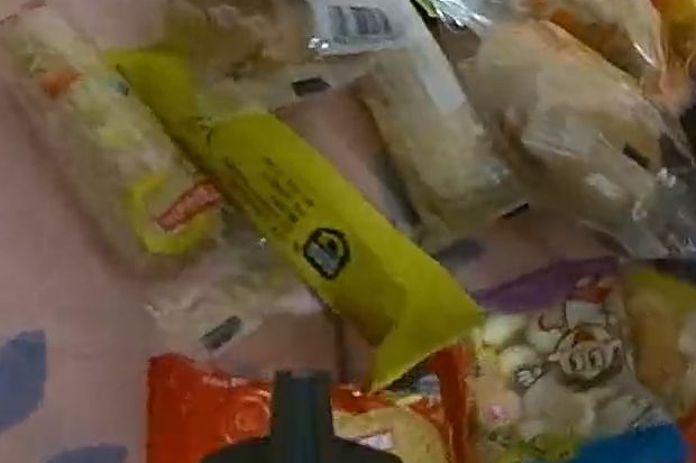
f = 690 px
Ignoring the half of the frame that the part of the orange snack bag at (199, 410) is missing from, which half remains to look at, right or left?
A) right
B) left
B)

If you faced the camera, which of your ears, right or left, would be nearer to the small snack packet at (149, 203)?
A) left
B) right
B)

